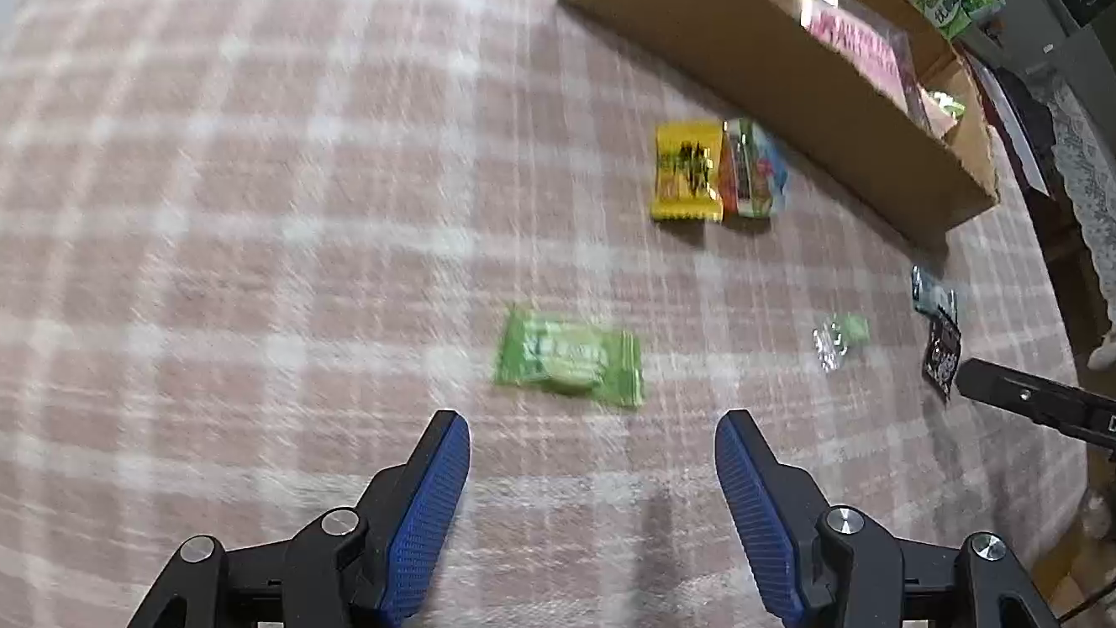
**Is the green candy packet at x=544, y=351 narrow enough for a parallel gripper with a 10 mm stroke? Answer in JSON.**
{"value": false}

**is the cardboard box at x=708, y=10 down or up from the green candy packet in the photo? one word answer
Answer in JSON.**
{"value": "up"}

